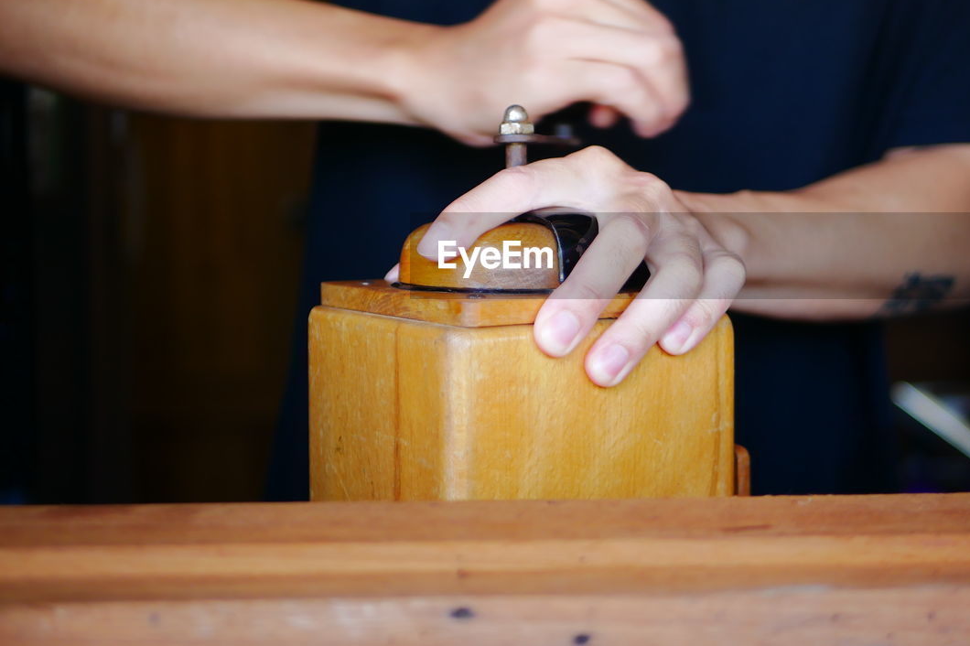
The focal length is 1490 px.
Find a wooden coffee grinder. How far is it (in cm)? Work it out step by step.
Position in the image: (499, 391)
Edge pixels: (309, 356), (731, 419)
Span in the image = √((731 − 309)² + (419 − 356)²) = 427 px
Actual span ≈ 14.0 cm
Distance from the camera = focal length × actual span ÷ span in the image = 1490 × 14.0 ÷ 427 = 48.9 cm
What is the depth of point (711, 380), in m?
0.52
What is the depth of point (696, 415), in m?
0.51
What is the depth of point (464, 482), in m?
0.47
